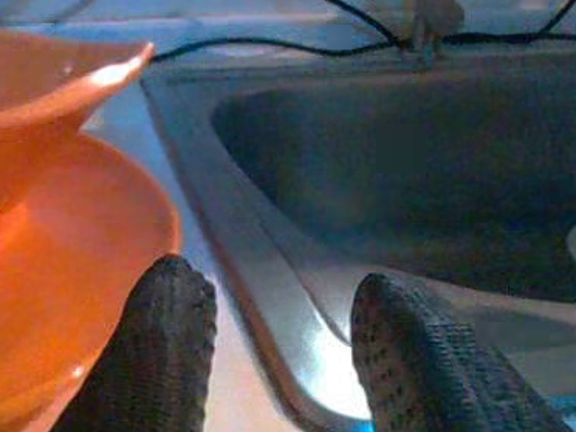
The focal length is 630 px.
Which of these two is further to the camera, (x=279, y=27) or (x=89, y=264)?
(x=279, y=27)

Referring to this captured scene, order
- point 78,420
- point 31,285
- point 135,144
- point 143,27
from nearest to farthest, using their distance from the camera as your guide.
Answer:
point 78,420 → point 31,285 → point 135,144 → point 143,27

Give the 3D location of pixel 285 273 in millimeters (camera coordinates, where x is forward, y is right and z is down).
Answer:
(217, -1, 20)

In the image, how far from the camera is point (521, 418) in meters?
0.07

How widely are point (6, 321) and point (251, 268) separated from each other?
8.3 centimetres

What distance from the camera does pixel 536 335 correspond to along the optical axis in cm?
19.1

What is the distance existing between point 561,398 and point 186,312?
0.13 m

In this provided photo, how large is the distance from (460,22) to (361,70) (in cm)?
11.1

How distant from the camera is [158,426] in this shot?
0.06m

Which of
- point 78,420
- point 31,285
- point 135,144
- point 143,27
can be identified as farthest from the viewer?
point 143,27

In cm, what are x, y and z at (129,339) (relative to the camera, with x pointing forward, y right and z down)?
(7.3, -1.9, 1.5)

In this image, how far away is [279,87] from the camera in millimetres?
458

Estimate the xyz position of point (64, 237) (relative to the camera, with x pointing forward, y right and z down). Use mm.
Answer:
(216, -79, 8)

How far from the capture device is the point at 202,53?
1.703 ft

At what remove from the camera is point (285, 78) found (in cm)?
46.6

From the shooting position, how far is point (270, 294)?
203 mm

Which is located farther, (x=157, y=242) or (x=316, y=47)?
(x=316, y=47)

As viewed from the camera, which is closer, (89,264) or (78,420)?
(78,420)

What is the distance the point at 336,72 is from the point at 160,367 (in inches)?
17.17

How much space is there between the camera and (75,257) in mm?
202

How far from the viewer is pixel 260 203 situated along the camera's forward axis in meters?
0.27

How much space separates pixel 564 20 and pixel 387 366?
0.66 meters

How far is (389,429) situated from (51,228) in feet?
0.56
